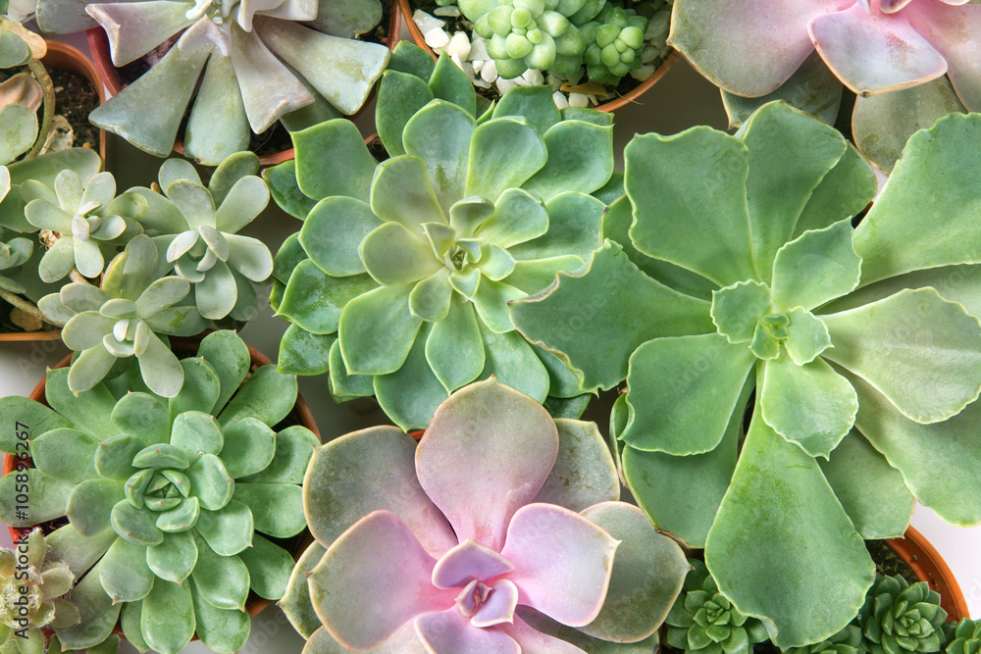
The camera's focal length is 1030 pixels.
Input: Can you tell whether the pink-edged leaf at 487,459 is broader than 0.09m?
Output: no
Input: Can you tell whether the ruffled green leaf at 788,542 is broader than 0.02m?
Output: yes
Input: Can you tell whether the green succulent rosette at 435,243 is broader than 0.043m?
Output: yes
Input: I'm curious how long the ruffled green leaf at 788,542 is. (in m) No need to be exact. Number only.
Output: 0.06
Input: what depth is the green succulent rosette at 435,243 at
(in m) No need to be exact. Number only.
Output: 0.30
